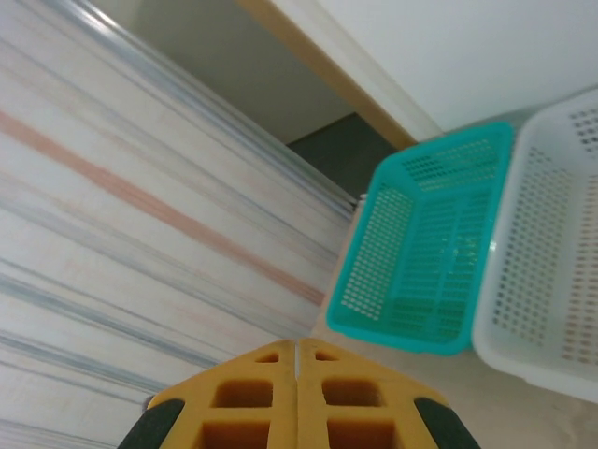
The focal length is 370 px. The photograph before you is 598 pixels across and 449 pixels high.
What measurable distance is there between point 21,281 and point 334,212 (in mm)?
662

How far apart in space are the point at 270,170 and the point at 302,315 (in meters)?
0.350

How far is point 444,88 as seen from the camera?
2.021 ft

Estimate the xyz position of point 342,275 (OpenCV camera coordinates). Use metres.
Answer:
(0.080, 0.093, 0.644)

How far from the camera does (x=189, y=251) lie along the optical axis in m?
0.743

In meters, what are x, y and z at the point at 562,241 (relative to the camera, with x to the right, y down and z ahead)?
(0.342, 0.025, 0.470)

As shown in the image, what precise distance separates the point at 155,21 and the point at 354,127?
68.72 inches

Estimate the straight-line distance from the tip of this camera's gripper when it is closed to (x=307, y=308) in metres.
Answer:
0.810

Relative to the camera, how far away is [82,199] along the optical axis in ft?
2.127

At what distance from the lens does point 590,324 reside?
412 millimetres

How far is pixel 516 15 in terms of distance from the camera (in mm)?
461

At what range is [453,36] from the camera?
1.715 feet

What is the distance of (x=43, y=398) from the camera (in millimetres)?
593

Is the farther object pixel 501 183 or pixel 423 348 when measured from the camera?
pixel 501 183

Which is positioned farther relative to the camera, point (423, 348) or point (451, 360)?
point (451, 360)

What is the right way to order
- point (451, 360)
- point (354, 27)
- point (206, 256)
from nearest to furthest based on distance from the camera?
point (451, 360), point (354, 27), point (206, 256)

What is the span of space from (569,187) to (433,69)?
0.876ft

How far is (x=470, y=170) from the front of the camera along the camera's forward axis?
0.634 meters

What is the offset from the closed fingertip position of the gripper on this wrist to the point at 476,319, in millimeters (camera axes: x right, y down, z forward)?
(201, 75, 317)

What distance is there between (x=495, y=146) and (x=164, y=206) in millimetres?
594

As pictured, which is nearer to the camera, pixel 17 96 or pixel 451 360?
pixel 451 360

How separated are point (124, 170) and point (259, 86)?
259.7cm

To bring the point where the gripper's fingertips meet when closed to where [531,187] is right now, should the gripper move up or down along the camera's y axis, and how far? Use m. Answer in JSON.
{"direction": "up", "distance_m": 0.079}

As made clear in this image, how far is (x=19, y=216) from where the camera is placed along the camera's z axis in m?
0.596

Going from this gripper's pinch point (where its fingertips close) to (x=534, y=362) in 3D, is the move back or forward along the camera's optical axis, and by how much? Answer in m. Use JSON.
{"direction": "forward", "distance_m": 0.278}

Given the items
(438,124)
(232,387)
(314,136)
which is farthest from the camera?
(314,136)

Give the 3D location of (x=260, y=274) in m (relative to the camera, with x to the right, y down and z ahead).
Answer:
(-0.082, 0.117, 0.824)
